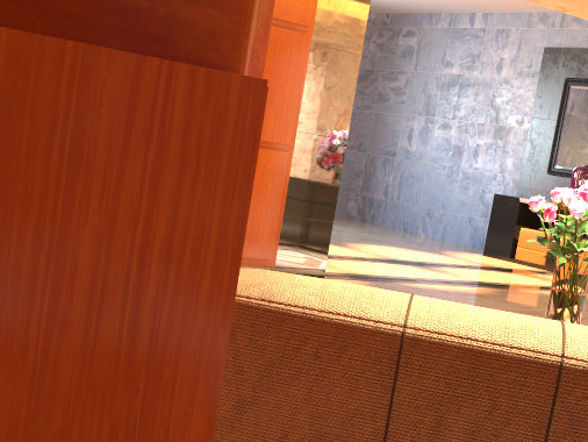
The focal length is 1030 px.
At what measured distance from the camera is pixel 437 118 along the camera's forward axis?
16320 mm

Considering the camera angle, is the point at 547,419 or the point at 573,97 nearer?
the point at 547,419

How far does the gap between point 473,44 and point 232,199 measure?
625 inches

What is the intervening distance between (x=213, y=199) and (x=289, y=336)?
56 cm

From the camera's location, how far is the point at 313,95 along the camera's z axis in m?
7.20

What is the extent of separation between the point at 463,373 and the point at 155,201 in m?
0.60

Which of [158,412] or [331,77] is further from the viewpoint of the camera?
[331,77]

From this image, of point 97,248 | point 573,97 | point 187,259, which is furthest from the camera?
point 573,97

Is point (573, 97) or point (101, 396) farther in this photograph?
point (573, 97)

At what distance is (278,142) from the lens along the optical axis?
7.02 meters

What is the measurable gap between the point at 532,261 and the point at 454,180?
257cm

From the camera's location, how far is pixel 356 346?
0.99m

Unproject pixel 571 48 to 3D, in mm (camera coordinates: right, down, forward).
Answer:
(3776, -2352, 14522)

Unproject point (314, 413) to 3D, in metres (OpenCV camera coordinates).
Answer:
(0.02, 0.19, 1.01)

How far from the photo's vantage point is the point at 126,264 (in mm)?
431

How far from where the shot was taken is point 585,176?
1360cm

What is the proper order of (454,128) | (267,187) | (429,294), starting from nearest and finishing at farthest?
(267,187) < (429,294) < (454,128)

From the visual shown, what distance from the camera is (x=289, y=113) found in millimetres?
7040

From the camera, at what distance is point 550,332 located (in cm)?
99

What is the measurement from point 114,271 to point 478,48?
15.9 m

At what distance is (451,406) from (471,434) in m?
0.03

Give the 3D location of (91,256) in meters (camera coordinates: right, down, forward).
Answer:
(-0.08, 0.01, 0.42)

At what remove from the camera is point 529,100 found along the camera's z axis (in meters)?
15.0
